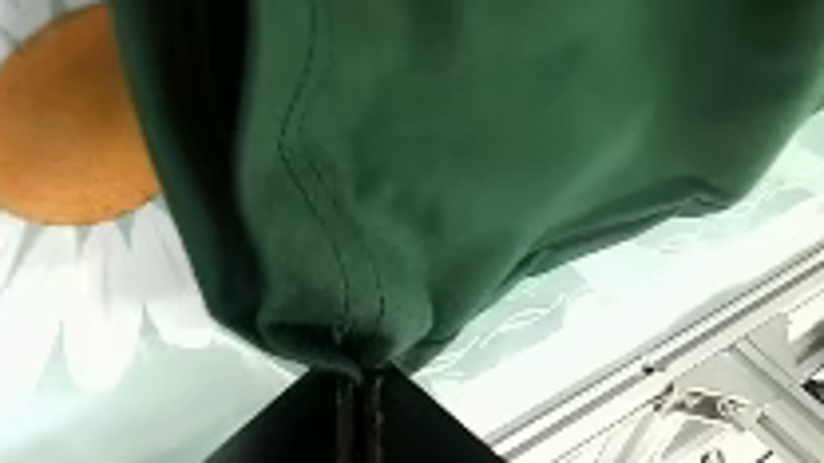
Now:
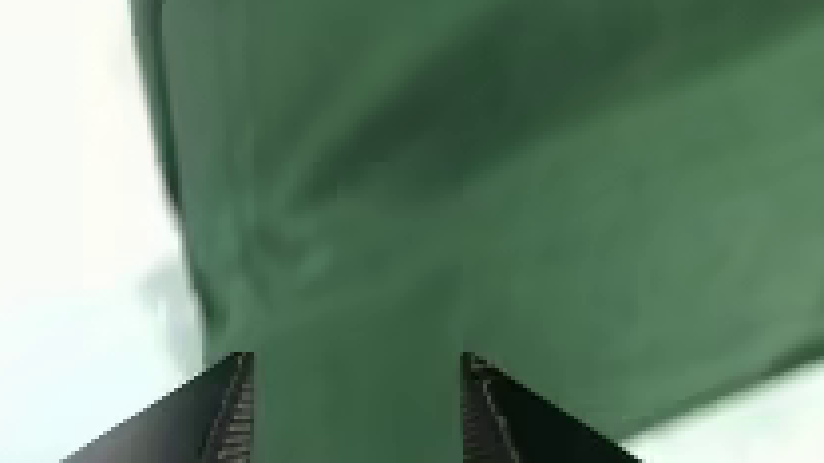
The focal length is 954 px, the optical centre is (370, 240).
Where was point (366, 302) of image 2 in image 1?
out of view
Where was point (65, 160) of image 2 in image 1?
out of view
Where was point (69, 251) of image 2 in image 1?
out of view
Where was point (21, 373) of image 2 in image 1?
out of view
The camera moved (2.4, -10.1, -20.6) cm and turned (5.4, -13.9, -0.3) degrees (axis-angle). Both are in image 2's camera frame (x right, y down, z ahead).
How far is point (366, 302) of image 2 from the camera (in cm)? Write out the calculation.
In image 1: out of view, so can't triangulate
Depth by eye: about 30.1 cm
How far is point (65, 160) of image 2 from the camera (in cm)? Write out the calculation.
In image 1: out of view, so can't triangulate
Depth by eye: about 22.5 cm
